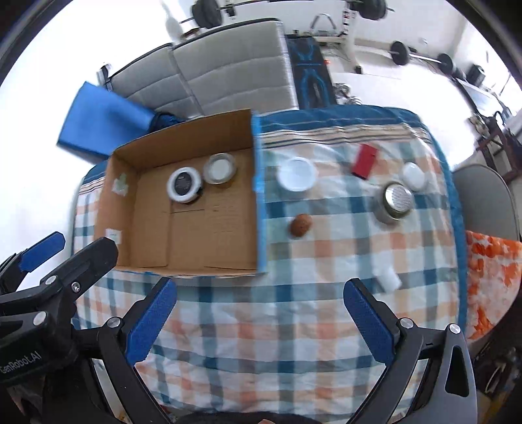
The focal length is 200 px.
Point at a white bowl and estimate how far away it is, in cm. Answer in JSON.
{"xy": [298, 174], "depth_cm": 31.4}
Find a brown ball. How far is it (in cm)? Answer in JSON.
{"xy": [301, 225], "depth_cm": 30.8}
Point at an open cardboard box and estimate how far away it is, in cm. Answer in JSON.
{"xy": [150, 238], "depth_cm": 37.1}
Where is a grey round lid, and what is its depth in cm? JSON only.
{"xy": [220, 169], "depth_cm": 34.3}
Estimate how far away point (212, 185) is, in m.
0.366
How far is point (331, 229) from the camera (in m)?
0.312
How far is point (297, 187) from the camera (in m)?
0.310
